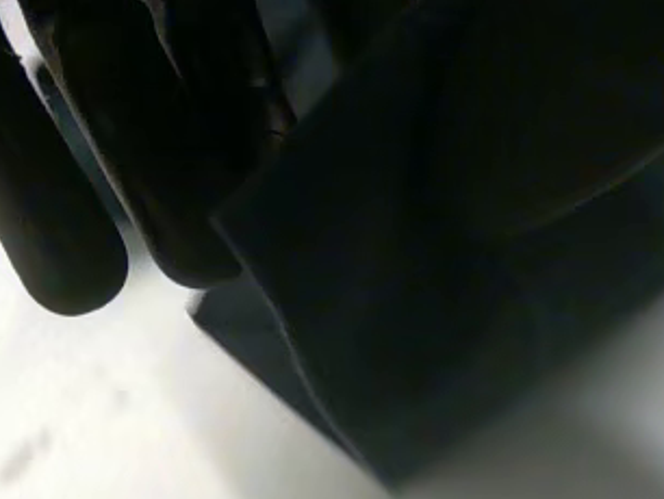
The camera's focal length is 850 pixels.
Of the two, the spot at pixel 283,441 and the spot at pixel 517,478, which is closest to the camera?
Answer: spot at pixel 517,478
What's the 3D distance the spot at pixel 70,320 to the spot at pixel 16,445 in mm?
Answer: 60
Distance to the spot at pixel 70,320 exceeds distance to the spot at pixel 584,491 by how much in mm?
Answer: 163
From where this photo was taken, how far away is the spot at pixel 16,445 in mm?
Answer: 328
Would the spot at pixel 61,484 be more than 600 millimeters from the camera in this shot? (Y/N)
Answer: N.
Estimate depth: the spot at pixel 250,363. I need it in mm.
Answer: 284
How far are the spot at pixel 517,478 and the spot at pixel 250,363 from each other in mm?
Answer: 106
